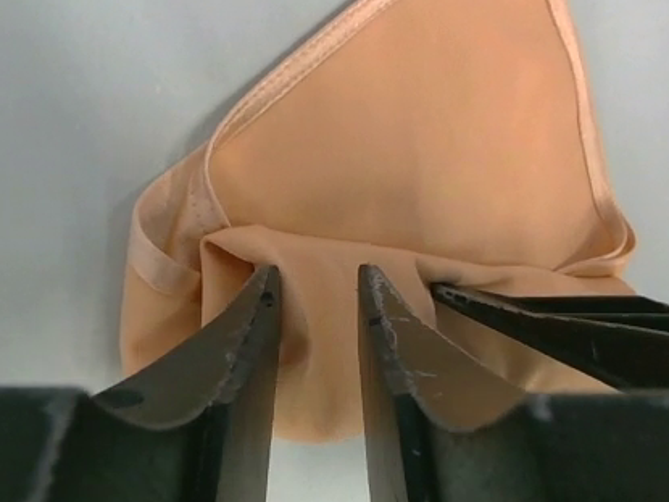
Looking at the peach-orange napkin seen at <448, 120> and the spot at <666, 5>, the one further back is the spot at <666, 5>.
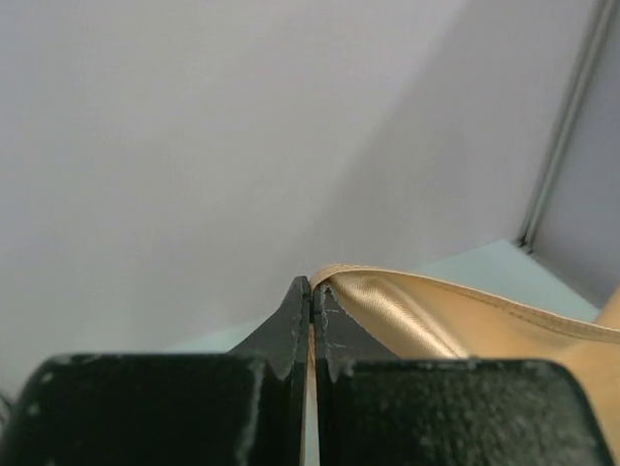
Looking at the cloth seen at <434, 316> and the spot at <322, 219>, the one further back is the spot at <322, 219>.
